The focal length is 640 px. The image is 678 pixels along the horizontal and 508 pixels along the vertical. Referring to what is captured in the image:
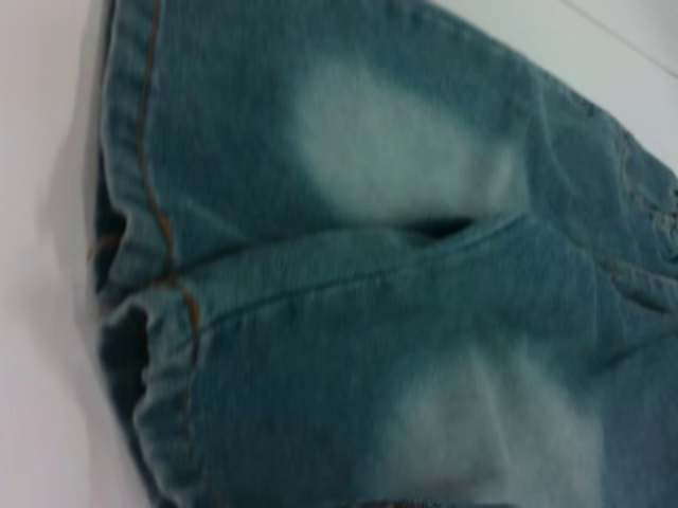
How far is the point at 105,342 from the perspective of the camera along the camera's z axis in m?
0.181

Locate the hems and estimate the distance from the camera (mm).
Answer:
(159, 316), 170 mm

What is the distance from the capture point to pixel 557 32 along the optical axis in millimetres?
511

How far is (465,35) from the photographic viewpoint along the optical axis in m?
0.387

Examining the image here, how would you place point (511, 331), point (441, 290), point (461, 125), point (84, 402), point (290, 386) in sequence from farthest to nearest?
point (461, 125) > point (511, 331) > point (441, 290) > point (290, 386) > point (84, 402)

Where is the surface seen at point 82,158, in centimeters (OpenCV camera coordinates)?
(-7.8, -3.1, 20.3)

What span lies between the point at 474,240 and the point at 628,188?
252 millimetres

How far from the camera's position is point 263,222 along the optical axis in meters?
0.242

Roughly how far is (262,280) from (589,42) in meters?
0.465

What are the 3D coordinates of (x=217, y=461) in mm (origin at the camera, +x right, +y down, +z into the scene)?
(-34, 61, 194)

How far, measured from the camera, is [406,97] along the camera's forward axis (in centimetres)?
33.3

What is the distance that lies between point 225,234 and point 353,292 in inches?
1.96

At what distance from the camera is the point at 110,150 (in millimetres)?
201

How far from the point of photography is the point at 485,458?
10.84 inches

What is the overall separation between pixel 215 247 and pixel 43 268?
0.166ft

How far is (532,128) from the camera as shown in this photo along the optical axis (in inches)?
15.78

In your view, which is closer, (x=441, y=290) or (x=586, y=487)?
(x=441, y=290)

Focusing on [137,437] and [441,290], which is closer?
[137,437]
